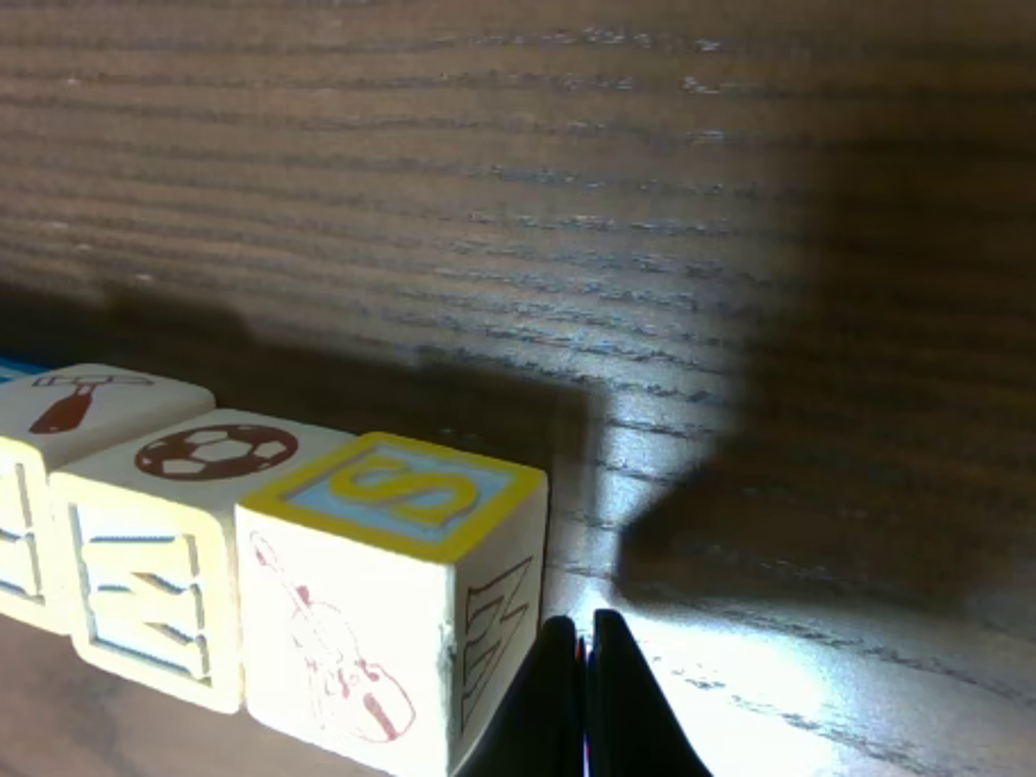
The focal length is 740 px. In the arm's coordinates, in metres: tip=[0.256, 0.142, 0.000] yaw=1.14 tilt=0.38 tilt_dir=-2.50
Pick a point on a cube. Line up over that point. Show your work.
Cube: pixel (391, 535)
Spot straight below the gripper: (601, 622)
Offset right in the image ≈ -0.015 m
Offset up in the image ≈ 0.023 m
Image right, in the arm's axes = (cos(yaw), sin(yaw)) = (cos(1.14), sin(1.14)) = (0.418, 0.909)
Image up, in the arm's axes = (-sin(yaw), cos(yaw)) = (-0.909, 0.418)
Move = offset right × image right + offset up × image up = -0.015 × (0.418, 0.909) + 0.023 × (-0.909, 0.418) = (-0.027, -0.004) m
Target = tip + move = (0.256, 0.142) + (-0.027, -0.004) = (0.229, 0.138) m
Length of the move = √((-0.027)² + (-0.004)²) = 0.027 m
Lined up already (within 0.02 m)? 0.027 ≥ 0.02, so no
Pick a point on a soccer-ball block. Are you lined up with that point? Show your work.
Soccer-ball block: pixel (146, 498)
Spot straight below the gripper: (601, 622)
Offset right in the image ≈ -0.048 m
Offset up in the image ≈ 0.024 m
Image right, in the arm's axes = (cos(yaw), sin(yaw)) = (cos(1.14), sin(1.14)) = (0.418, 0.909)
Image up, in the arm's axes = (-sin(yaw), cos(yaw)) = (-0.909, 0.418)
Move = offset right × image right + offset up × image up = -0.048 × (0.418, 0.909) + 0.024 × (-0.909, 0.418) = (-0.042, -0.034) m
Target = tip + move = (0.256, 0.142) + (-0.042, -0.034) = (0.214, 0.108) m
Length of the move = √((-0.042)² + (-0.034)²) = 0.054 m
Lined up (within 0.02 m)? 0.054 ≥ 0.02, so no
